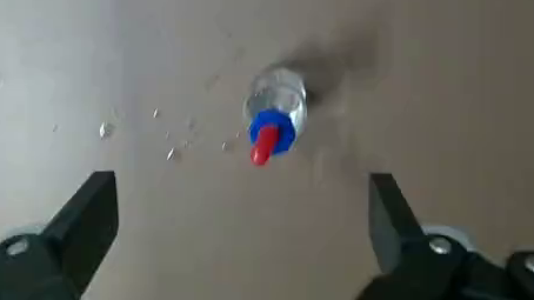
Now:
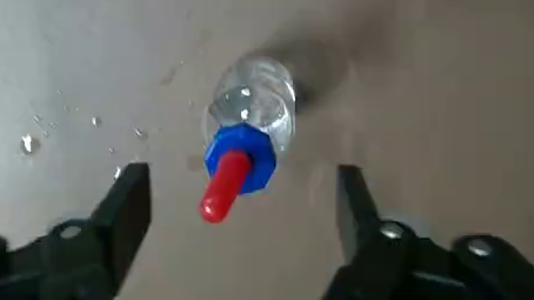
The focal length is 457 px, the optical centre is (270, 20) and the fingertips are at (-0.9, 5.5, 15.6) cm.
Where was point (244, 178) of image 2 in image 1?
[275, 143]
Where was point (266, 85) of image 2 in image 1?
[287, 86]
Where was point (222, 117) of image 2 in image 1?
[256, 108]
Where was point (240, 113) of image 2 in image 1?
[270, 103]
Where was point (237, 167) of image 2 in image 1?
[271, 134]
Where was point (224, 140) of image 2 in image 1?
[261, 117]
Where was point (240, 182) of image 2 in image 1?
[273, 145]
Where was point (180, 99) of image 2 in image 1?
[220, 98]
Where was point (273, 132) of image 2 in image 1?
[292, 117]
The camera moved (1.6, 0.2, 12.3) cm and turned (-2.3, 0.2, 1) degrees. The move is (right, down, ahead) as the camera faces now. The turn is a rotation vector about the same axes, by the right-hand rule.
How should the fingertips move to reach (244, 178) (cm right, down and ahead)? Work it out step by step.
In image 1: (275, 143)
Lens distortion: small
Without the rotation = (275, 143) rotated by (2.3, -0.2, -1) degrees = (275, 123)
Parallax in y = 123 − 178 = -55 px
Pixels from centre = 123 − 20 = 103 px
Depth = (focal length × move down − pixels from centre × move ahead) ÷ parallax = (457 × 0.2 − 103 × 12.3) ÷ (-55) = (91.4 − 1266.9) ÷ (-55) = -1175.5 ÷ (-55) = 21.4 cm
Right of the camera = (x − centre x) × depth ÷ focal length = (244 − 270) × 21.4 ÷ 457 = -1.2 cm
Down from the camera = (y − centre y) × depth ÷ focal length = (178 − 20) × 21.4 ÷ 457 = 7.4 cm
Offset = (right, down, depth) − fingertips = (-1.2, 7.4, 21.4) − (-0.9, 5.5, 15.6) = (-0.3, 1.9, 5.8) cm
Between the fingers? no
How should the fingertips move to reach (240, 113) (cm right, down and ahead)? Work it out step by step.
In image 1: (270, 103)
Lens distortion: small
Without the rotation = (270, 103) rotated by (2.3, -0.2, -1) degrees = (270, 84)
Parallax in x = 270 − 240 = 30 px
Pixels from centre = 270 − 270 = 0 px
Depth = (focal length × move right − pixels from centre × move ahead) ÷ parallax = (457 × 1.6 − 0 × 12.3) ÷ 30 = (731.2 − 0) ÷ 30 = 731.2 ÷ 30 = 24.4 cm
Right of the camera = (x − centre x) × depth ÷ focal length = (240 − 270) × 24.4 ÷ 457 = -1.6 cm
Down from the camera = (y − centre y) × depth ÷ focal length = (113 − 20) × 24.4 ÷ 457 = 5.0 cm
Offset = (right, down, depth) − fingertips = (-1.6, 5.0, 24.4) − (-0.9, 5.5, 15.6) = (-0.7, -0.5, 8.8) cm
Between the fingers? no
